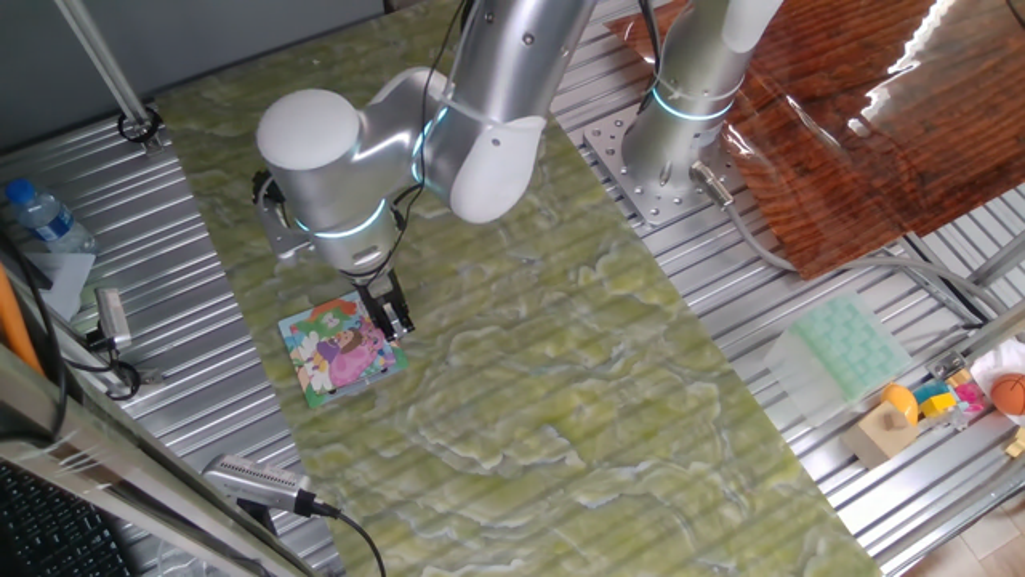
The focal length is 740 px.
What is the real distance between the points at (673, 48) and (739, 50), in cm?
9.1
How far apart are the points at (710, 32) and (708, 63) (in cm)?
4.9
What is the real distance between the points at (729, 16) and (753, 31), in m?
0.059
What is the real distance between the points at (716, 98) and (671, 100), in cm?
6.4
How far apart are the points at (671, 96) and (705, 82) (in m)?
0.062
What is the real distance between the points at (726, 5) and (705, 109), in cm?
19.4
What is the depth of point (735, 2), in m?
0.883
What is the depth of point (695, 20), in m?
0.957
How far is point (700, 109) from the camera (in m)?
1.068
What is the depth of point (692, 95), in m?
1.047
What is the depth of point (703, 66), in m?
0.998
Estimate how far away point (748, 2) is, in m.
0.880
